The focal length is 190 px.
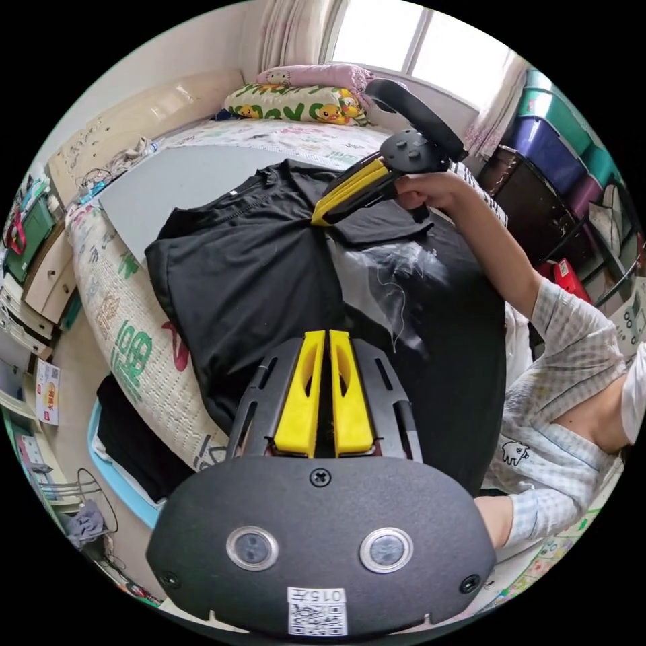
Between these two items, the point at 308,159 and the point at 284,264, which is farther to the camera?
the point at 308,159

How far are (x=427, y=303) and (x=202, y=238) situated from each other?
0.479 meters

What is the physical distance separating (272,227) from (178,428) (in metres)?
0.407

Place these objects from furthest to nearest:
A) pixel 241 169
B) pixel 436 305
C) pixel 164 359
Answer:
1. pixel 241 169
2. pixel 436 305
3. pixel 164 359

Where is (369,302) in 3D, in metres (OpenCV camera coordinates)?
(0.075, -0.046, 0.317)

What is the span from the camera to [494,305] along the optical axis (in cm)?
36.6

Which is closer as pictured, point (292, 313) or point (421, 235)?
point (292, 313)

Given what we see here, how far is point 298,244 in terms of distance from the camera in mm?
336

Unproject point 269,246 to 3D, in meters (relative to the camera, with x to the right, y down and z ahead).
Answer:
(-0.105, -0.155, 0.328)

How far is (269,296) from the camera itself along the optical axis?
11.51 inches

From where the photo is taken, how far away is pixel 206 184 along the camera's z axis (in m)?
0.435

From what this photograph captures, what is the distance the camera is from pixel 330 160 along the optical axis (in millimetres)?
583

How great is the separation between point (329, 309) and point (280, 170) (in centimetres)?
49.8

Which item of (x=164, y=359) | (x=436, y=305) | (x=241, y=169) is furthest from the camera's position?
(x=241, y=169)

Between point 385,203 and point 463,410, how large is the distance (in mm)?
544

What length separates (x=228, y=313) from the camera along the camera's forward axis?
27.5 cm

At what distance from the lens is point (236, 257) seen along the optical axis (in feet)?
1.029

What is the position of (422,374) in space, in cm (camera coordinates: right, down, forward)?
(16.2, 7.5, 28.6)

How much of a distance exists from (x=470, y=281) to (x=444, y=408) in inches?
12.77

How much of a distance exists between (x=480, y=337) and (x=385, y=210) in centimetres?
39.9

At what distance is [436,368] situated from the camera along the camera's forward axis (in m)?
0.293

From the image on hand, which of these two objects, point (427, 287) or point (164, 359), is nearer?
point (164, 359)

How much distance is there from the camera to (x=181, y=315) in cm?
25.3
